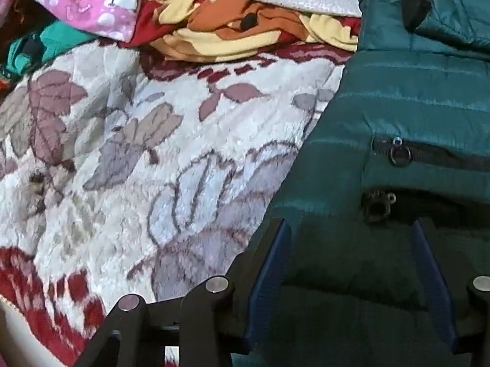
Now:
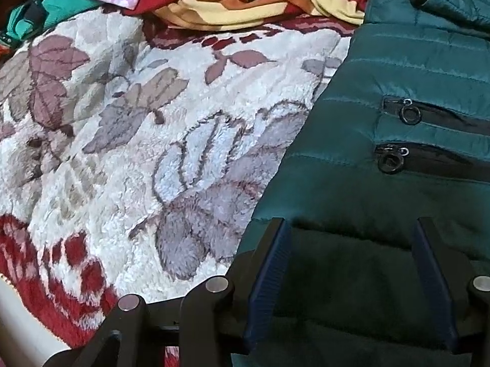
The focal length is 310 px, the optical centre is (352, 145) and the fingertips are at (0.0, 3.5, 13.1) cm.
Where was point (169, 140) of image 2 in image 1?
[163, 180]
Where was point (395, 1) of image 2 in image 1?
[388, 26]
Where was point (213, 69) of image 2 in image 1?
[206, 104]
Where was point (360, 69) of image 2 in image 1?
[350, 104]
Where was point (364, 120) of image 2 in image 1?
[352, 163]
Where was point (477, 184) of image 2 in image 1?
[471, 230]
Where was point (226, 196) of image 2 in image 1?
[216, 243]
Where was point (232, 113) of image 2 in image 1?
[223, 153]
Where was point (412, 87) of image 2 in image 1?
[403, 123]
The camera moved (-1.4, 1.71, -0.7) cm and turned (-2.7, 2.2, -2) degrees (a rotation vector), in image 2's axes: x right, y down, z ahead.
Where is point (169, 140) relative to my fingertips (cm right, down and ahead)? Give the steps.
In image 1: (163, 180)
Lens distortion: too large to triangulate
Estimated depth: about 21.4 cm
Right of the camera: about -14.4 cm
Down from the camera: about -0.4 cm
From the fingertips = (right, down, depth) - fingertips = (-14.4, -0.4, 21.4) - (0.0, 3.5, 13.1) = (-14.4, -3.9, 8.3) cm
Would closing now pinch that exact spot? no
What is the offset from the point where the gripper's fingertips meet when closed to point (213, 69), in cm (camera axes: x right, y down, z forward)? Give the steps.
In image 1: (206, 104)
Lens distortion: too large to triangulate
Estimated depth: about 28.4 cm
Right of the camera: about -14.0 cm
Down from the camera: about -7.7 cm
From the fingertips = (right, down, depth) - fingertips = (-14.0, -7.7, 28.4) - (0.0, 3.5, 13.1) = (-14.0, -11.2, 15.3) cm
Would closing now pinch that exact spot? no
